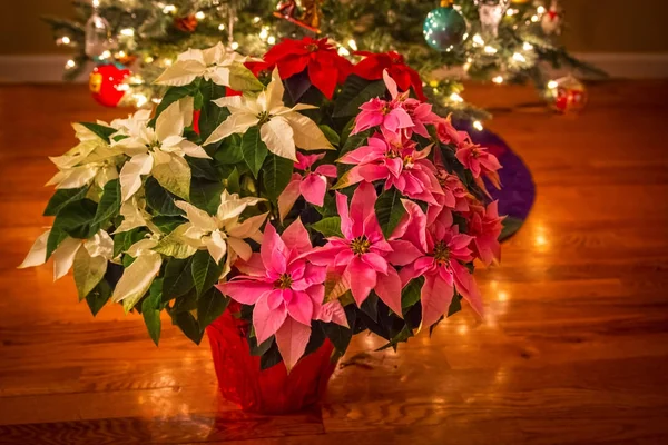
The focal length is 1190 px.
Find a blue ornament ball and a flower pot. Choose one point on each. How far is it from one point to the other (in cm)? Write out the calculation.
Blue ornament ball: pixel (444, 28), depth ≈ 193.6 cm
Flower pot: pixel (266, 381), depth ≈ 155.7 cm
Offset in the image plane ≈ 58.9 cm
Depth offset = 193.6 - 155.7 = 37.9 cm
Distance = √(offset in the image plane² + depth offset²) = √(58.9² + 37.9²) = 70.0 cm
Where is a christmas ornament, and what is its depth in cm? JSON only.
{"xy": [108, 83], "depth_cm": 219.0}
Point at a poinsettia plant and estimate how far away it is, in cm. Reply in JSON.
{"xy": [278, 203], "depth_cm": 136.3}
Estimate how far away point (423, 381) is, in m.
1.707
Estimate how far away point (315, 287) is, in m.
1.333
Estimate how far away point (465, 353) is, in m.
1.772
